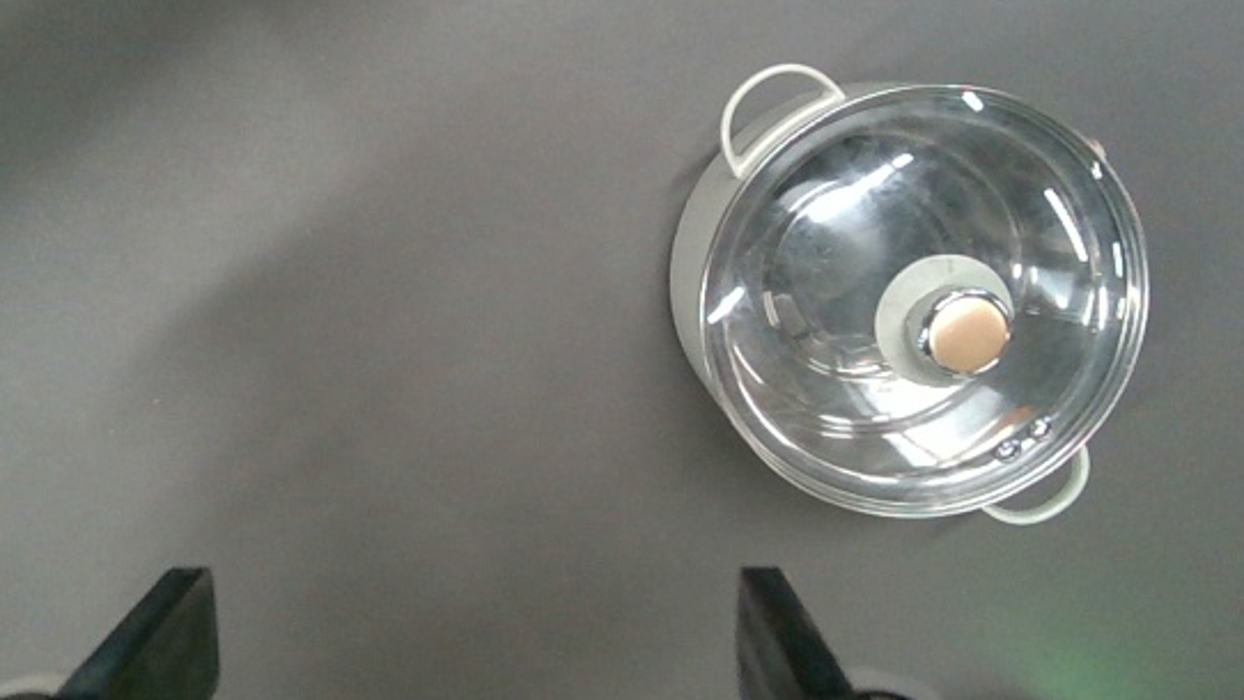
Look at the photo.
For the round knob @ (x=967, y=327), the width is 3.9 cm.
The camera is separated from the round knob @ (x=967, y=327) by 42.1 cm.
